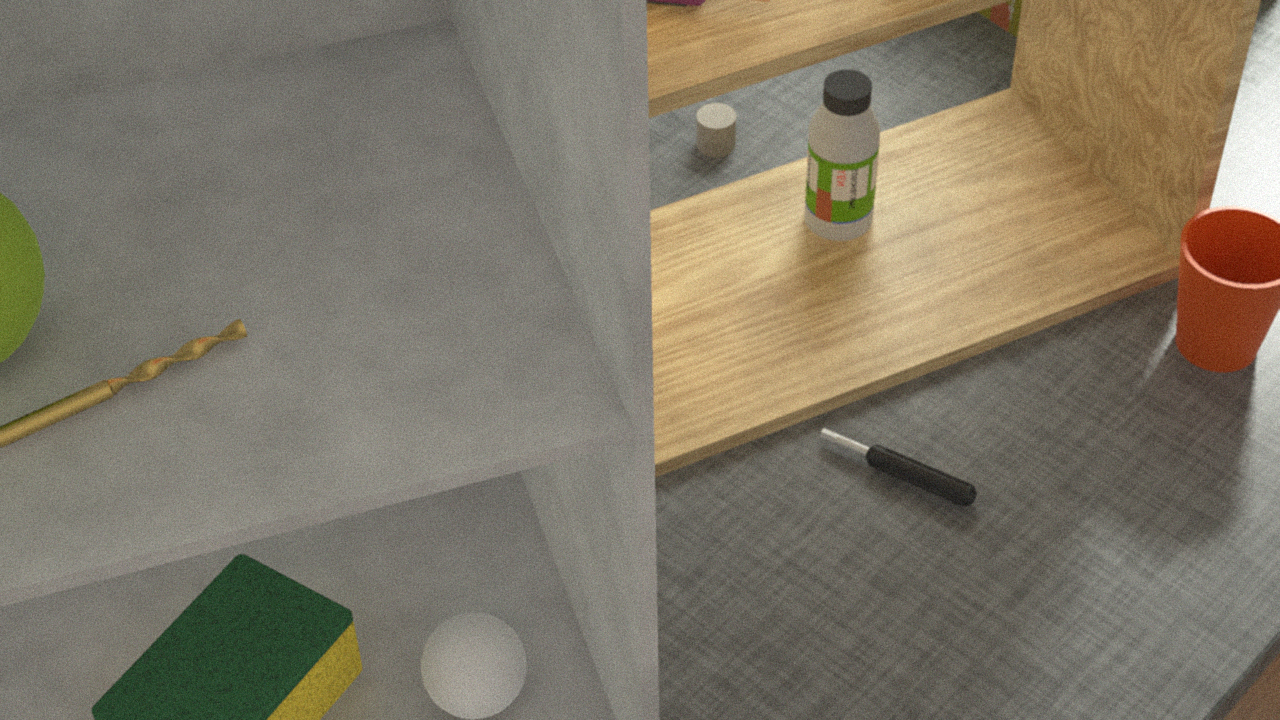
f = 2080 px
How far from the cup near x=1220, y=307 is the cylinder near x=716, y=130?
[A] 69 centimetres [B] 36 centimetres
[B]
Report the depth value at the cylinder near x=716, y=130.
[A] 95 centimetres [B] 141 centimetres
[B]
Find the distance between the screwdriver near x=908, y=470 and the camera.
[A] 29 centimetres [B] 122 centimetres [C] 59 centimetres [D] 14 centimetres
[B]
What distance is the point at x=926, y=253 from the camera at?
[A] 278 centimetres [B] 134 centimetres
[B]
